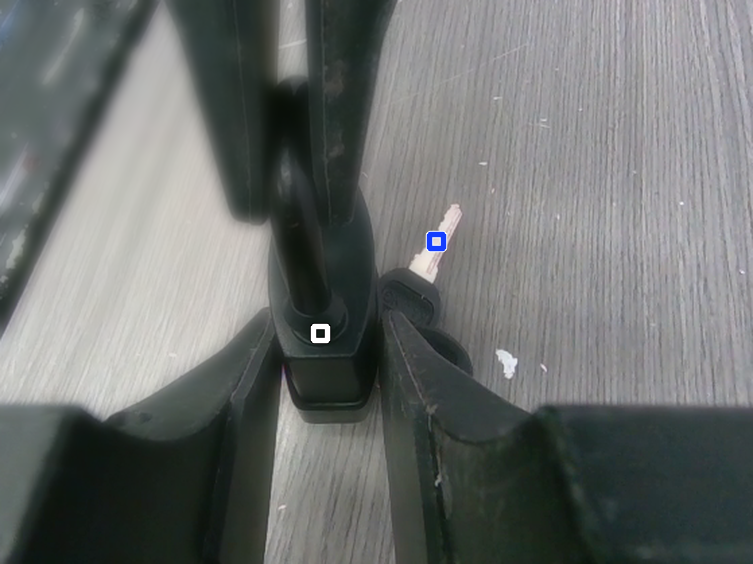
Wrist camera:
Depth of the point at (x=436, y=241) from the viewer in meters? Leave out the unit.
0.208
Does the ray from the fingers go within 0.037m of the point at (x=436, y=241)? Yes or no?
no
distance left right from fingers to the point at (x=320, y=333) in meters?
left 0.002
